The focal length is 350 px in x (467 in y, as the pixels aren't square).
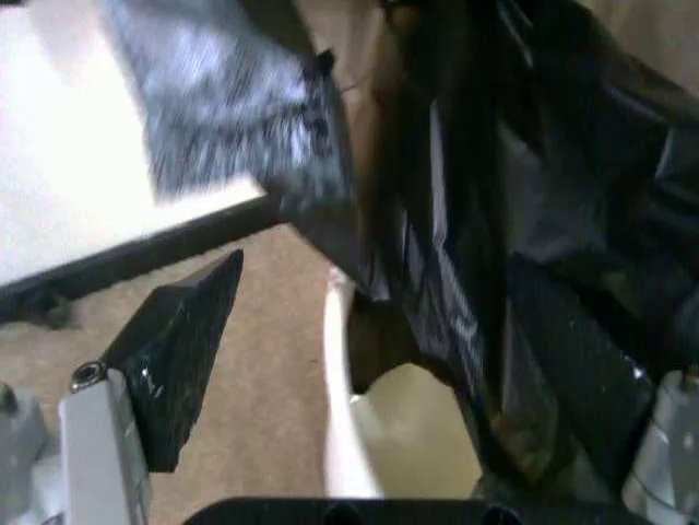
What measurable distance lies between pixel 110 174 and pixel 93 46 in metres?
0.108

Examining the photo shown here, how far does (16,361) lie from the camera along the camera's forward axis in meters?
0.387

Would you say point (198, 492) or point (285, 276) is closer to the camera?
point (198, 492)

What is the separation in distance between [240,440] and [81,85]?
0.310 meters

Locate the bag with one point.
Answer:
[492, 275]

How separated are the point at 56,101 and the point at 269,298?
289 millimetres

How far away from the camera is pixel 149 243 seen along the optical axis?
1.480ft

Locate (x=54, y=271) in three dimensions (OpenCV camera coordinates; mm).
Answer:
(-341, 6, 406)

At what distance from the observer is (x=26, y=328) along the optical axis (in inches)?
15.88

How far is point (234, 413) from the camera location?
423 mm

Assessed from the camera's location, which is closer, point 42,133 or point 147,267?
point 42,133

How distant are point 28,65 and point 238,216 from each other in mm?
251

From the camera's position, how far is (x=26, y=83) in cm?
28.8

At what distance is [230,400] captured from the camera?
430 mm

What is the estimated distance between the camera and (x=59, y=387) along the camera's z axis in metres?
0.385

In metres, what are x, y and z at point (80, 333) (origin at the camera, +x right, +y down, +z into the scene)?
(-0.317, 0.060, 0.414)

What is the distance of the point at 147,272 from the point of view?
18.46 inches

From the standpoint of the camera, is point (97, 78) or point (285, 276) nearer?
point (97, 78)
